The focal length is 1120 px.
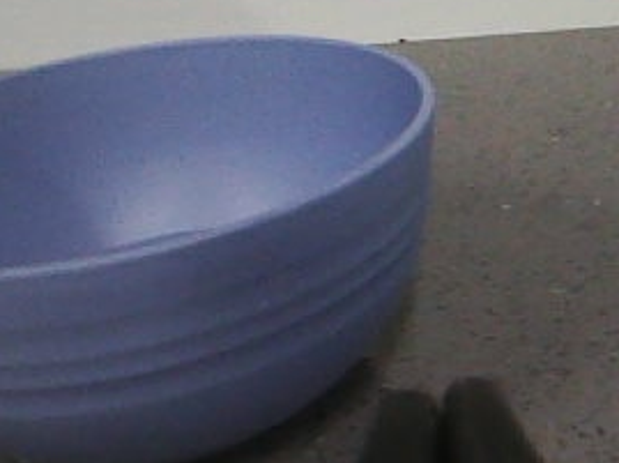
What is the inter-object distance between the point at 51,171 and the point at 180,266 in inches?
5.35

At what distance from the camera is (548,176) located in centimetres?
39.3

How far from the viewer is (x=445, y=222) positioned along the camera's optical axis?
0.373 m

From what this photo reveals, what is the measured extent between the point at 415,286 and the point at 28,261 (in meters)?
0.110

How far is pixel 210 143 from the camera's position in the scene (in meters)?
0.341

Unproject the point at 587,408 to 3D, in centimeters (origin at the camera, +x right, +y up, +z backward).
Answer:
(6.6, -4.2, -26.6)

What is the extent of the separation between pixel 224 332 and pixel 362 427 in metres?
0.068

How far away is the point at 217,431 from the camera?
9.52 inches

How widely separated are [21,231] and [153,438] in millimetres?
112

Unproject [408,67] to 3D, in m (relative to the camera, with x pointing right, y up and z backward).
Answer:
(0.025, 0.042, -0.288)

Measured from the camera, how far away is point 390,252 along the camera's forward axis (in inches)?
9.62

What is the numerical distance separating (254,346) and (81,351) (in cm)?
3.2

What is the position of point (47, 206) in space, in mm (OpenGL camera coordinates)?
(-74, 8, -334)

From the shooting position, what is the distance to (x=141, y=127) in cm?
34.0

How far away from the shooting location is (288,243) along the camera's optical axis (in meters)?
0.218

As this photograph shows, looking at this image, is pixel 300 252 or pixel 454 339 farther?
pixel 454 339

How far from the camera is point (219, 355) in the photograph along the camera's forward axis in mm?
225

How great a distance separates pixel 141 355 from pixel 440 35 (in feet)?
1.304

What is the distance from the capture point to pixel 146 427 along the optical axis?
9.16 inches
